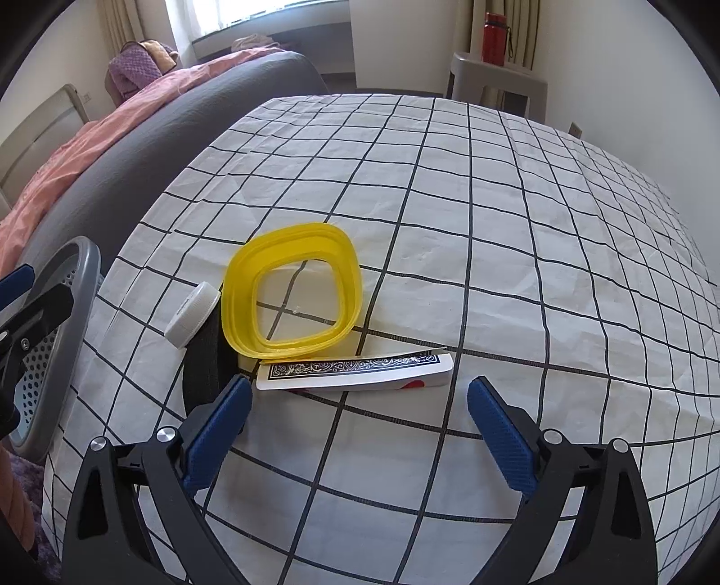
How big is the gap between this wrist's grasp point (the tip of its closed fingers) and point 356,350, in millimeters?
13

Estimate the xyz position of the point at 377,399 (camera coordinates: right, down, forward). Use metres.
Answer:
(0.008, 0.044, 0.118)

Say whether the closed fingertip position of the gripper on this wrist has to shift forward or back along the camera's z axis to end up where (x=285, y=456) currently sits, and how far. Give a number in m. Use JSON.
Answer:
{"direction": "back", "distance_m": 0.023}

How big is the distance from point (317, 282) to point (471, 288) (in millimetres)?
84

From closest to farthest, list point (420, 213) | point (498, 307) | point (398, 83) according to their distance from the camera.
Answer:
point (498, 307) < point (420, 213) < point (398, 83)

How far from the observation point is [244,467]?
0.103m

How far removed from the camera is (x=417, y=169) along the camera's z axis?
0.206 metres

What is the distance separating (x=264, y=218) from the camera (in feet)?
0.611

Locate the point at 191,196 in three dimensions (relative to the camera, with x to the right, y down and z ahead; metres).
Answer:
(-0.159, -0.098, 0.210)

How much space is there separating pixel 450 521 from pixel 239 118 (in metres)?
0.794

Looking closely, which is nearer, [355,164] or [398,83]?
[355,164]

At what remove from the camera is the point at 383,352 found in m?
0.129

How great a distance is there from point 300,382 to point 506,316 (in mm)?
106

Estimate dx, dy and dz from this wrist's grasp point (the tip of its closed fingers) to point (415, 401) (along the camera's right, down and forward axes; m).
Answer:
(0.023, 0.008, -0.013)

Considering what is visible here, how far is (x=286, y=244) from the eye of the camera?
147 millimetres

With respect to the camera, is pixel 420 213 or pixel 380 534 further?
pixel 420 213

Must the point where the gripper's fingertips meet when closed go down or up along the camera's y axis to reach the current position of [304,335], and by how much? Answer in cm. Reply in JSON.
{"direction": "up", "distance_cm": 1.9}

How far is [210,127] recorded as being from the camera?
1.523 feet

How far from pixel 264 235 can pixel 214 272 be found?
0.049m

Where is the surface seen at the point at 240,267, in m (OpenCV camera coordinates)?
(-0.066, -0.019, 0.141)

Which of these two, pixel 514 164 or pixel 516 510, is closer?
pixel 516 510

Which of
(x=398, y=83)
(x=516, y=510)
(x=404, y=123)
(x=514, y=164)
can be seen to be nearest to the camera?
(x=516, y=510)

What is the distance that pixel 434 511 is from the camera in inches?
3.49

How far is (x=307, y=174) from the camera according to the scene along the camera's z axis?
213 millimetres

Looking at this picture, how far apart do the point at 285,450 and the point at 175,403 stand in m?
0.069

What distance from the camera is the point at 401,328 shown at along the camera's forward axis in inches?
5.24

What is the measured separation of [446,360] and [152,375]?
163mm
